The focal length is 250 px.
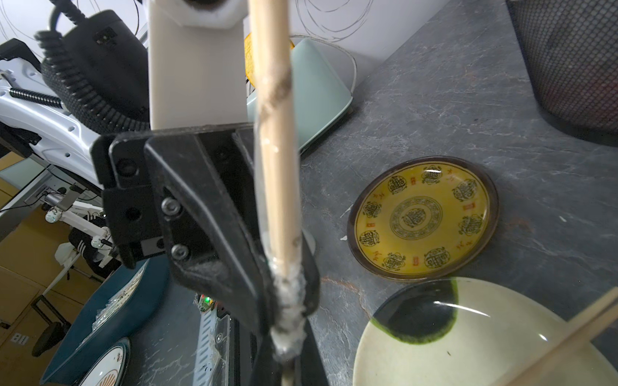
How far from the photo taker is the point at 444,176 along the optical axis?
29.2 cm

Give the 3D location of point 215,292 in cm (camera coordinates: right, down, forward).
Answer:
(-3.3, 3.3, 8.6)

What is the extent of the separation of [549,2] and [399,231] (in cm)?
19.9

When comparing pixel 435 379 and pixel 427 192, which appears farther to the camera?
pixel 427 192

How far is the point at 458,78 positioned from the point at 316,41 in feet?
1.176

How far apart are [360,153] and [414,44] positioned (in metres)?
0.311

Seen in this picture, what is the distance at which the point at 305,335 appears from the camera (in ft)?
0.247

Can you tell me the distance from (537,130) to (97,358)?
837mm

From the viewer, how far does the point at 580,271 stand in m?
0.188

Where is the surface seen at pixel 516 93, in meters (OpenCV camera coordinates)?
(0.240, -0.108, 0.313)

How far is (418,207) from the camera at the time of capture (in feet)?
0.956

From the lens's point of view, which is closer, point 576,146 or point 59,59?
point 59,59

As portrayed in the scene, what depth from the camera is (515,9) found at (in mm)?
205

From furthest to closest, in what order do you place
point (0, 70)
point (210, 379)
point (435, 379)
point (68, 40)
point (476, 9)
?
point (476, 9) → point (210, 379) → point (0, 70) → point (435, 379) → point (68, 40)

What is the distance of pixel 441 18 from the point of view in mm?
562

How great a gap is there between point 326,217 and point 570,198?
0.249 metres

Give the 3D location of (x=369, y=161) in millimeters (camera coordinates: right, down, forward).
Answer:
(93, -46, 403)

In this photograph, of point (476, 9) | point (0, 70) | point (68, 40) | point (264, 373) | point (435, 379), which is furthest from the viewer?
point (476, 9)

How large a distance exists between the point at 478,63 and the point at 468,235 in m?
0.283

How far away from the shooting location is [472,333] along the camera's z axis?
7.71 inches

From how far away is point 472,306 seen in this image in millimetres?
201

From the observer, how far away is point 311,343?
3.12 inches

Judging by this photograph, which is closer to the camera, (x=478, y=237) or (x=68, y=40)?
(x=68, y=40)
